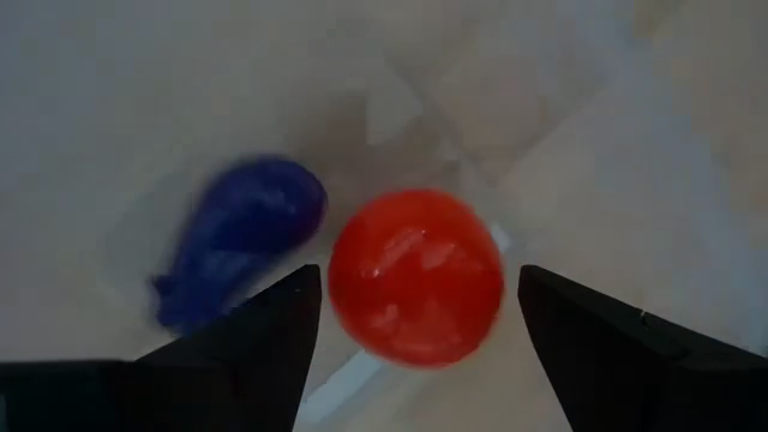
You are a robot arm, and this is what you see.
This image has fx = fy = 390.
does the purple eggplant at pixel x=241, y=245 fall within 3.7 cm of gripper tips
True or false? false
